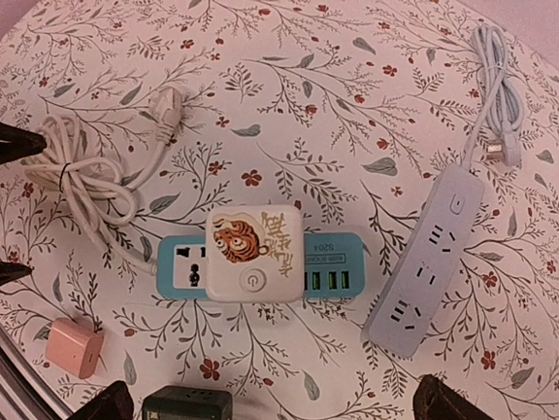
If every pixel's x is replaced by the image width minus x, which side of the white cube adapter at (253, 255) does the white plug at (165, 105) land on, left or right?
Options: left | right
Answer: right
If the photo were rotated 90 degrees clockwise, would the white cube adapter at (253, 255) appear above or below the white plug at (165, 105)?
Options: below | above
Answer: below
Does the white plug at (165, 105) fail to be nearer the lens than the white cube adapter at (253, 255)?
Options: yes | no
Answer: yes
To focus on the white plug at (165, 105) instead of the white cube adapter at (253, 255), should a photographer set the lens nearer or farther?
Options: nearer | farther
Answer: farther
